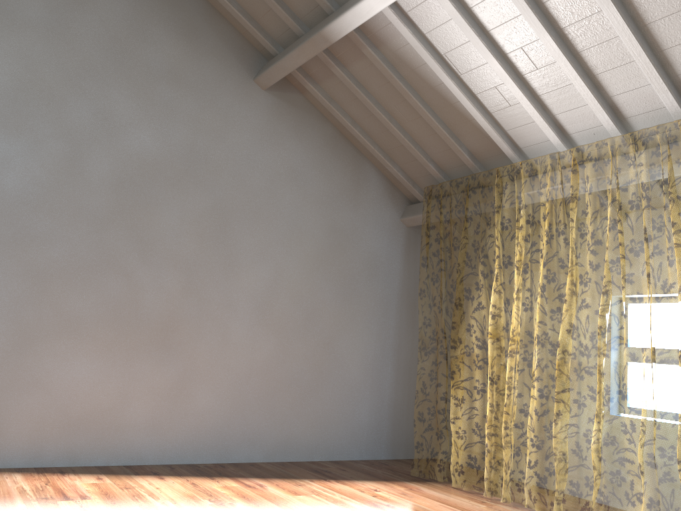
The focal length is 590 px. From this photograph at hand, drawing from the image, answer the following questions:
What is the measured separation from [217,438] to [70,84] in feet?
9.60

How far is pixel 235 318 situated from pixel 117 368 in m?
1.00

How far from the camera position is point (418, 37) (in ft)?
13.9

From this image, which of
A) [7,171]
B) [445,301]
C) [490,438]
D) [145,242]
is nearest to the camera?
[7,171]

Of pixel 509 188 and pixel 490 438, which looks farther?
pixel 490 438

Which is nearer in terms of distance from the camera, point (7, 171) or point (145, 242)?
point (7, 171)

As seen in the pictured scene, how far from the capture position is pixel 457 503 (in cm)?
411

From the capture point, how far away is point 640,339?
34.7 feet

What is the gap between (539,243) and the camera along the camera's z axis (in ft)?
45.6

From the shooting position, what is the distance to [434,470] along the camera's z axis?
1419cm

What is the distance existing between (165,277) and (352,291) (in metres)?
1.80

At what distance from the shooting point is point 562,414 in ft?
63.7

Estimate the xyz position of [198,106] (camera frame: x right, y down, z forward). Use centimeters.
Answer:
(-118, -123, 488)

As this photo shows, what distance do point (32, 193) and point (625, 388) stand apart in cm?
985

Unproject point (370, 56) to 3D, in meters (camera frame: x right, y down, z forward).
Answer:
(0.23, -1.54, 4.57)

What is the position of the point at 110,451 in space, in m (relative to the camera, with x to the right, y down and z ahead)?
(-1.66, 1.42, 4.26)

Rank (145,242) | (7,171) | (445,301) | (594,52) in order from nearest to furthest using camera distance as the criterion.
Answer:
(594,52), (7,171), (145,242), (445,301)

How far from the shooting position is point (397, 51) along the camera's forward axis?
4.49 m

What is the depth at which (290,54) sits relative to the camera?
184 inches

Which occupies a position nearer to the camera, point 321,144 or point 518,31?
point 518,31

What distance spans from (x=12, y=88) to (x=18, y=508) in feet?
9.04

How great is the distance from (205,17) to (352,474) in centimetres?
399

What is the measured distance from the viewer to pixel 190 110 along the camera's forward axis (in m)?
4.84
